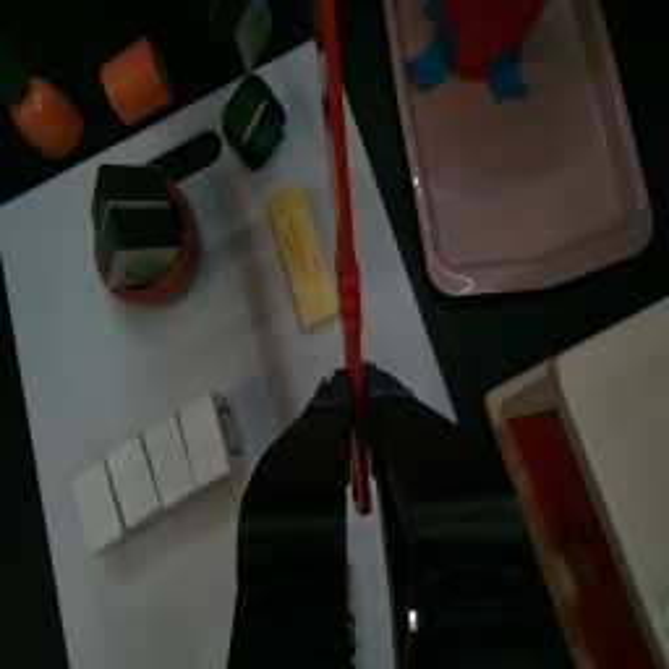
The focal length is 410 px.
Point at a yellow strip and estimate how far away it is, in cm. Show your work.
Position in the image: (314, 293)
Opposite edges: (286, 260), (323, 249)
Apparent size = sqrt((323 - 286)**2 + (260 - 249)**2) = 39 px
Real size ~ 2.6 cm
Distance from the camera = focal length * real size / apparent size = 410 * 2.6 / 39 = 27.3 cm
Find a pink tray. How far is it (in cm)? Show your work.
Position in the image: (544, 189)
Opposite edges: (409, 154), (626, 115)
Apparent size = sqrt((626 - 409)**2 + (154 - 115)**2) = 220 px
Real size ~ 14.5 cm
Distance from the camera = focal length * real size / apparent size = 410 * 14.5 / 220 = 27.0 cm
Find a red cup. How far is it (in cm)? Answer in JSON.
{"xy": [484, 32], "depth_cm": 25.6}
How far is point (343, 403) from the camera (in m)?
0.109
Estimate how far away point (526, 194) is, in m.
0.279
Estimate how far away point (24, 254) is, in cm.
31.1
